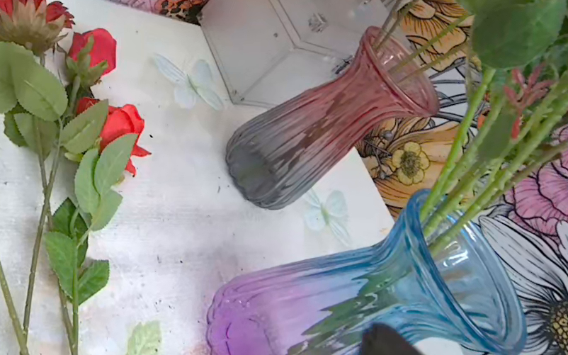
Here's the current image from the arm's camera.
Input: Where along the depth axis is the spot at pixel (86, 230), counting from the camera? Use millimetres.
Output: ~403 mm.
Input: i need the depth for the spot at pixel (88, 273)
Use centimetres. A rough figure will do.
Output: ~39 cm.
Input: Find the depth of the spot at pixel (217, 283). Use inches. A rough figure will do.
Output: ~20 in.
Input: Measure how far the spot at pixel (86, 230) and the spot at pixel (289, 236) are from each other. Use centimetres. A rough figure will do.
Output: ~29 cm.
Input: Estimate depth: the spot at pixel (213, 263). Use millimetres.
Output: ~515 mm.
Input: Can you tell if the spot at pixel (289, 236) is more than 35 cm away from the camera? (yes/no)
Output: Yes.
